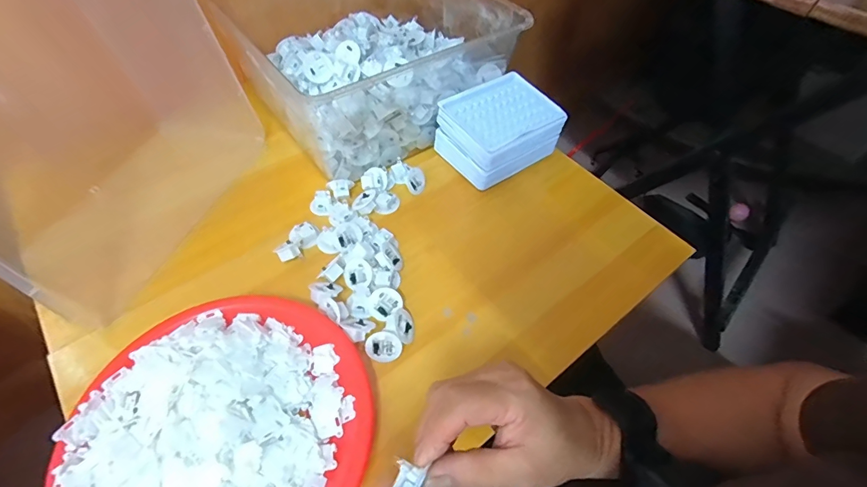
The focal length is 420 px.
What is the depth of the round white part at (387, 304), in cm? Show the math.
Endpoints: (369, 313), (398, 292)
True size ≈ 3.4 cm
Apparent size = sqrt((398 - 369)^2 + (313 - 292)^2) = 36 px
Distance = focal length * true size / apparent size = 420 * 3.4 / 36 = 39.7 cm
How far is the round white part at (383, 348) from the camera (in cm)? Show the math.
Endpoints: (364, 346), (403, 346)
True size ≈ 3.5 cm
Apparent size = 403 - 364 = 39 px
Distance = focal length * true size / apparent size = 420 * 3.5 / 39 = 37.7 cm
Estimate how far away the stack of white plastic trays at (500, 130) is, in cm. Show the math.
Endpoints: (440, 156), (549, 98)
True size ≈ 15.6 cm
Apparent size = sqrt((549 - 440)^2 + (156 - 98)^2) = 123 px
Distance = focal length * true size / apparent size = 420 * 15.6 / 123 = 53.3 cm
